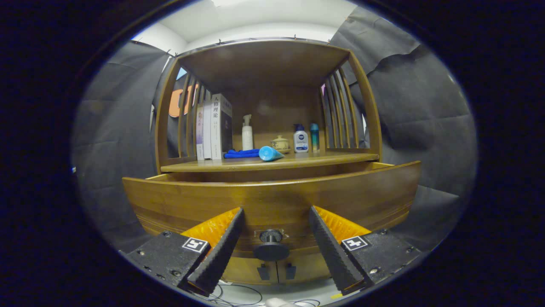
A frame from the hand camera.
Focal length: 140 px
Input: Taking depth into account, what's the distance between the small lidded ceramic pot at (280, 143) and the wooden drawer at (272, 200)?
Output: Just about 38.8 centimeters.
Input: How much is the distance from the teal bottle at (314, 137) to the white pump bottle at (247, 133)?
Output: Around 28.6 centimeters, point to point.
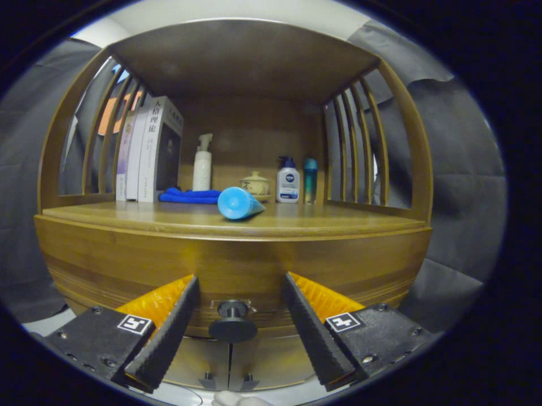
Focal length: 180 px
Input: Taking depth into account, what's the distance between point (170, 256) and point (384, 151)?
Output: Just about 37.3 centimeters.
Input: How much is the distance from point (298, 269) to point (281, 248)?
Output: Around 3.1 centimeters, point to point.
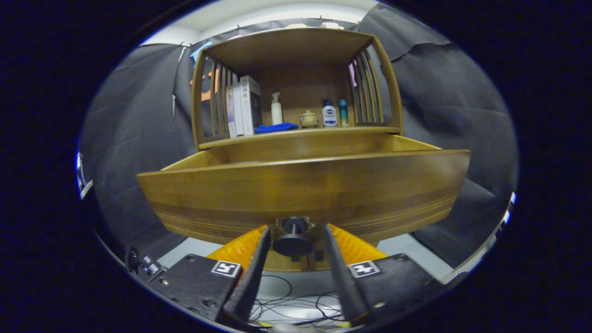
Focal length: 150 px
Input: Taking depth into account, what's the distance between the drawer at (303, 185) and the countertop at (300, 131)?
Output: Just about 21.1 centimeters.
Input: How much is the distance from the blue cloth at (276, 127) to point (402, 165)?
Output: Around 45.5 centimeters, point to point.
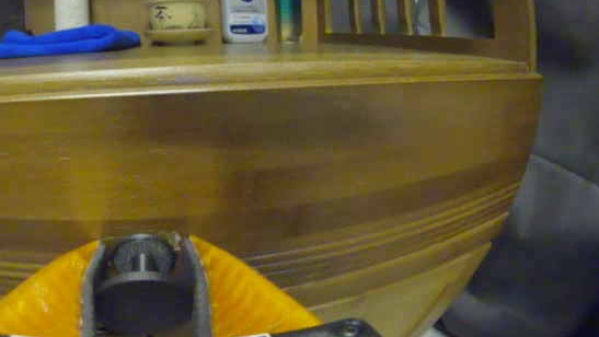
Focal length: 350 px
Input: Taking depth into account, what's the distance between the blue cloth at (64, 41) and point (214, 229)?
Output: Just about 26.4 centimeters.
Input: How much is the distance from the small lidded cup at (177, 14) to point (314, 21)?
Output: Around 21.6 centimeters, point to point.
